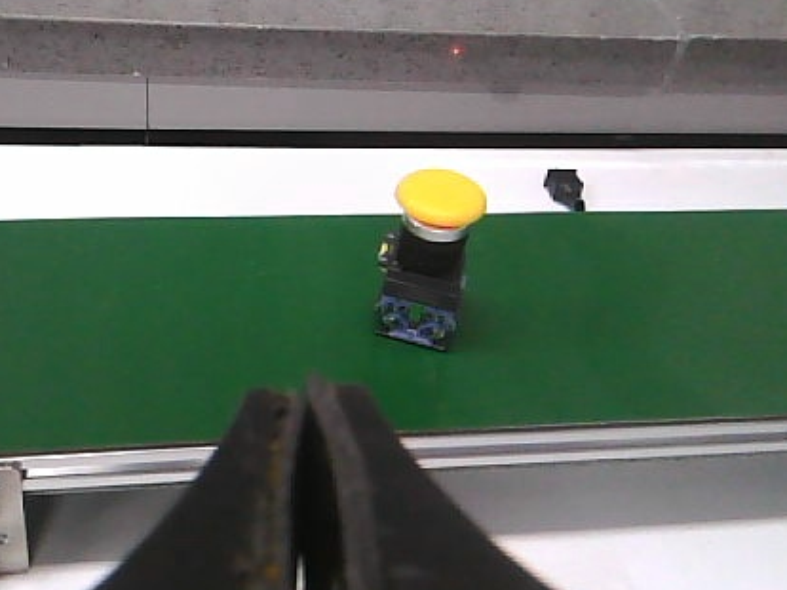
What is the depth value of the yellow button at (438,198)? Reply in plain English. Around 38.5cm.
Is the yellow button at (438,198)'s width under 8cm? Yes.
